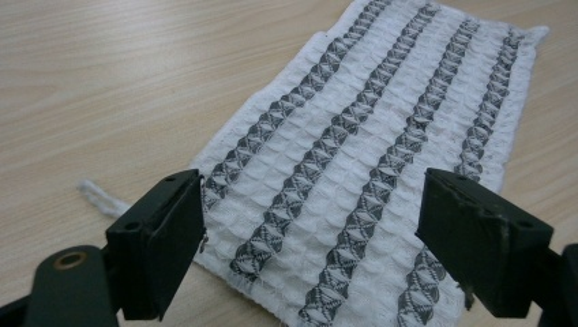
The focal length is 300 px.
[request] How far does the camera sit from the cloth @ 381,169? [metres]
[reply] approx. 0.161 m
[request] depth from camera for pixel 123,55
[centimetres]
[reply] approx. 19.1 cm
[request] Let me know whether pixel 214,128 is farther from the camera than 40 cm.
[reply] no
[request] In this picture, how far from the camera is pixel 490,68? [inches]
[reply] approx. 8.4 in
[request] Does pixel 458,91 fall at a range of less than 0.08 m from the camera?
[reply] no
